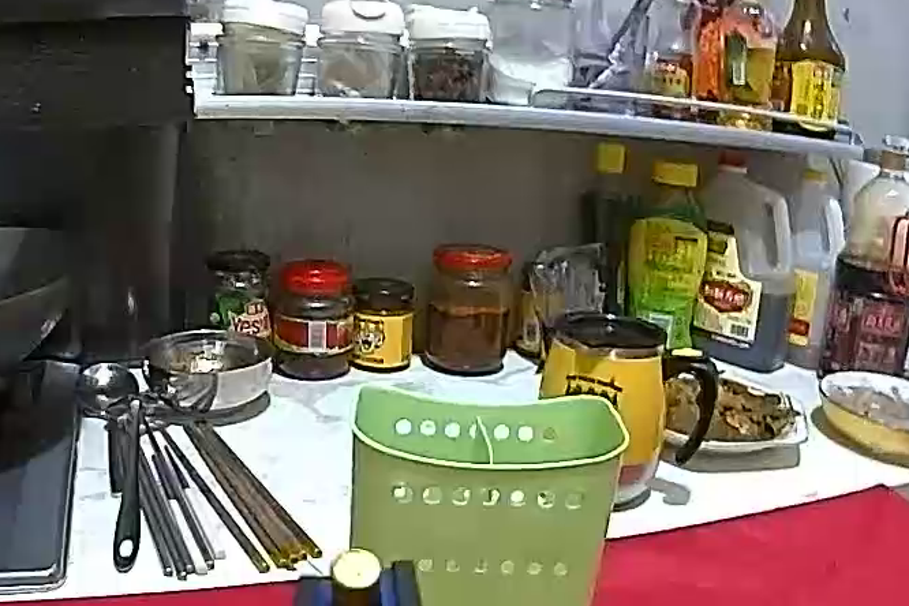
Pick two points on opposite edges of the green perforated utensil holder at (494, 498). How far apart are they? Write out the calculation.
Physical size ~ 13.1 cm
Opposite edges: (352, 522), (604, 533)
Size in the image = sqrt((604 - 352)**2 + (533 - 522)**2) = 252 px
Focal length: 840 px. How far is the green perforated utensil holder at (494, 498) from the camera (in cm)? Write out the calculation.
Distance = focal length * physical size / size in the image = 840 * 13.1 / 252 = 43.7 cm
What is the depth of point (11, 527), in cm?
54.8
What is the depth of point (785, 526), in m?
0.59
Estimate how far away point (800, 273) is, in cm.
94.0
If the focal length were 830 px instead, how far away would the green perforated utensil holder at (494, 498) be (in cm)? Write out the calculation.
Distance = focal length * physical size / size in the image = 830 * 13.1 / 252 = 43.1 cm
